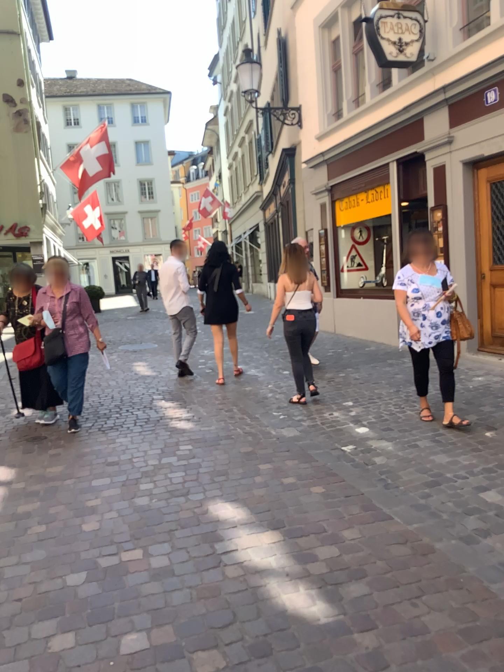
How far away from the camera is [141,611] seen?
222cm

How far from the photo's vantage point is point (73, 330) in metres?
4.87

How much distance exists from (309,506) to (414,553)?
0.70 m

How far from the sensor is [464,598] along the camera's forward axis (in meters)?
2.22

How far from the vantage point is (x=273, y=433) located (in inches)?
178

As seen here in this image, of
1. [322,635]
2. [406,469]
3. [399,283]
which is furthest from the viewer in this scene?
[399,283]

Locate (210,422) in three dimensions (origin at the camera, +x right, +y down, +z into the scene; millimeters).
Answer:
(-376, 774, 4859)

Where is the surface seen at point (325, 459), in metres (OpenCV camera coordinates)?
(0.51, 0.87, 3.88)

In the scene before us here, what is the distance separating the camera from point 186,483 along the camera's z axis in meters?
3.52

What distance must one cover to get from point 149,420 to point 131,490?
157 centimetres

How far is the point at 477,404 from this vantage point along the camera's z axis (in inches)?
182

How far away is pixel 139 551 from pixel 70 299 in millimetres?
2814

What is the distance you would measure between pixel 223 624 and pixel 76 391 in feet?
10.4

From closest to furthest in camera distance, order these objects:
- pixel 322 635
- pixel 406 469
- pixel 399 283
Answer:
1. pixel 322 635
2. pixel 406 469
3. pixel 399 283

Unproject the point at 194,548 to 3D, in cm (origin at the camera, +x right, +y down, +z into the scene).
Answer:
(-28, 104, 269)

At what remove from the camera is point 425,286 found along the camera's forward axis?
14.2 feet

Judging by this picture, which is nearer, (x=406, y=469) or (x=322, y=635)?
(x=322, y=635)

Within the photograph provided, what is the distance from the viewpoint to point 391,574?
2410 millimetres

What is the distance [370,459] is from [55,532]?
6.77 feet

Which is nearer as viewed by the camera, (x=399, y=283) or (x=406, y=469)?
(x=406, y=469)

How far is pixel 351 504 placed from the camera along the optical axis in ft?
10.3

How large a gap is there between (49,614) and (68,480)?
149 cm
